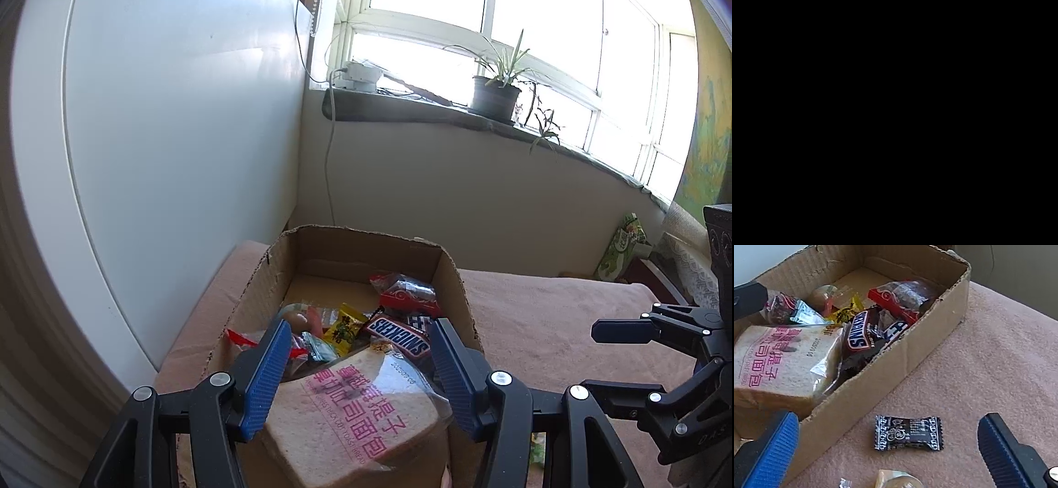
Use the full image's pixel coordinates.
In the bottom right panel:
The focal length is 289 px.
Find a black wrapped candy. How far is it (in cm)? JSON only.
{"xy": [908, 434], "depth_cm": 20.3}
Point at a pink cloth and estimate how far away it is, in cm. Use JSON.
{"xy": [1048, 382], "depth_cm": 22.6}
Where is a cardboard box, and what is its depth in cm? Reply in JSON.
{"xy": [884, 382], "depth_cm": 21.6}
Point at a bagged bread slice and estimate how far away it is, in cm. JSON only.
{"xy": [777, 367], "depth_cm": 20.6}
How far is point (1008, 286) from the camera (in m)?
0.722
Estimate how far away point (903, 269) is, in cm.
32.3
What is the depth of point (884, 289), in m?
0.254
